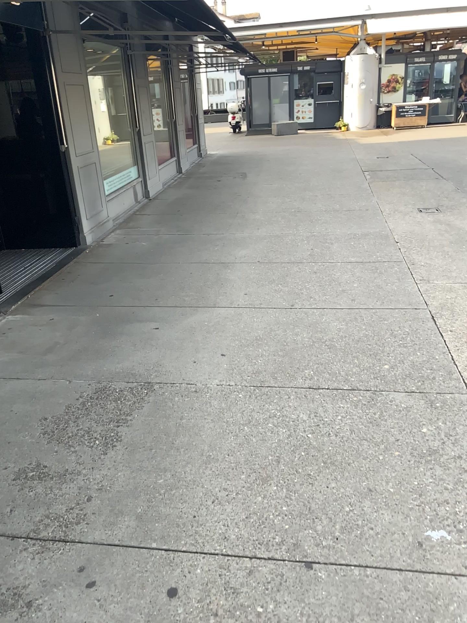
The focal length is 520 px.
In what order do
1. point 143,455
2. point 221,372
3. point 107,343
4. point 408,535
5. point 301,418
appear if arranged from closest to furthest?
point 408,535 < point 143,455 < point 301,418 < point 221,372 < point 107,343

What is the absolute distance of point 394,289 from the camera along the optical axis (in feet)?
13.1

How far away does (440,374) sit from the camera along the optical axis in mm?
2799

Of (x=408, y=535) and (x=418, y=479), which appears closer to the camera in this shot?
(x=408, y=535)

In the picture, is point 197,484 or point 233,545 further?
point 197,484

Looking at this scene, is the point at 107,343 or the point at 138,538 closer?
the point at 138,538

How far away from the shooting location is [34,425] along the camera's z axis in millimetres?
2572

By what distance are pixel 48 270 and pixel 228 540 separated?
377cm

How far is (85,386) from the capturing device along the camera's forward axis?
2906 mm

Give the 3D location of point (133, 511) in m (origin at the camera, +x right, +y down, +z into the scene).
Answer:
(-0.38, 0.80, 2.00)

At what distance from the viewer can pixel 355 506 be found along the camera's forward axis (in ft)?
6.41

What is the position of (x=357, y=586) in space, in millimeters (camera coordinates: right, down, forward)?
(395, 890, 1636)

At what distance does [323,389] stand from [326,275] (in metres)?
1.83

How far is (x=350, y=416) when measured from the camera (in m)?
2.49

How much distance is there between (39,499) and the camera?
6.84 feet

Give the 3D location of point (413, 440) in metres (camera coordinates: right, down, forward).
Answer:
(0.80, 0.60, 2.29)

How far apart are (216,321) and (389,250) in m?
2.13

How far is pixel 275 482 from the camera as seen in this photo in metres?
2.11

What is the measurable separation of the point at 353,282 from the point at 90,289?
7.23 feet

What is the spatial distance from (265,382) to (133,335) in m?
1.09

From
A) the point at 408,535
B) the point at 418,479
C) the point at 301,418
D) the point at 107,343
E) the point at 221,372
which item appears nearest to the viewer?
the point at 408,535

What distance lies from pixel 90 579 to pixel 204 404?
3.59ft

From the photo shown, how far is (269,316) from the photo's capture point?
12.1 ft
